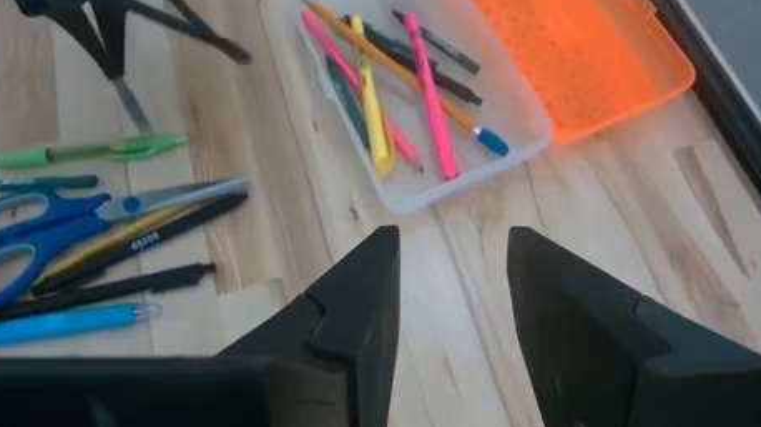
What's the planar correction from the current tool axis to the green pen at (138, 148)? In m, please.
Left by 0.201 m, down by 0.076 m
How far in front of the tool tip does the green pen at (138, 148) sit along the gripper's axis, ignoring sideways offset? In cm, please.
26.8 cm
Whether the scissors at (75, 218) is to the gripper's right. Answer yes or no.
No
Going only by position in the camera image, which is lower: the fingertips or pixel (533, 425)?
Pixel (533, 425)
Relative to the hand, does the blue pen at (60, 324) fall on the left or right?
Left
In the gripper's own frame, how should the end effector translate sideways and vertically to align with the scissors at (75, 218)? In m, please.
Left by 0.230 m, down by 0.110 m
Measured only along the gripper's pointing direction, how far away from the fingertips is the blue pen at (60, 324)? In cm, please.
17.6 cm
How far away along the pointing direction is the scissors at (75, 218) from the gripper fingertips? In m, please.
0.225 m
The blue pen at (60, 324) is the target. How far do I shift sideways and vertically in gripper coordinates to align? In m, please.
Left by 0.222 m, down by 0.158 m
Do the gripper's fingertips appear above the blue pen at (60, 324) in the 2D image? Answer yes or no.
Yes
